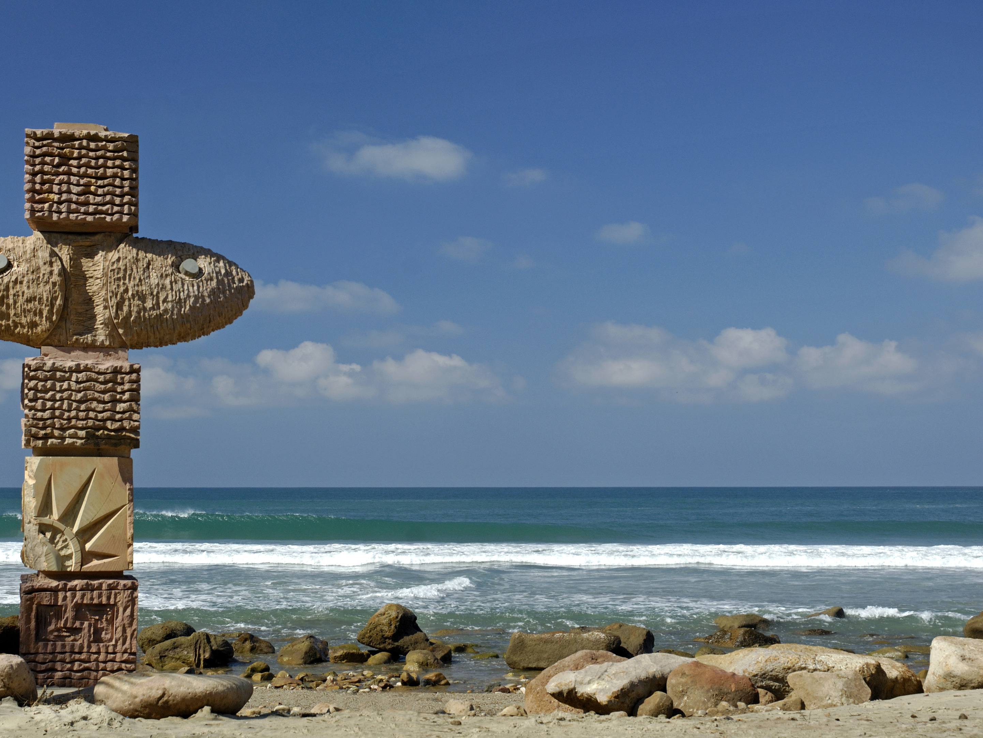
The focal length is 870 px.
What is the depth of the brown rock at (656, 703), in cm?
689.8
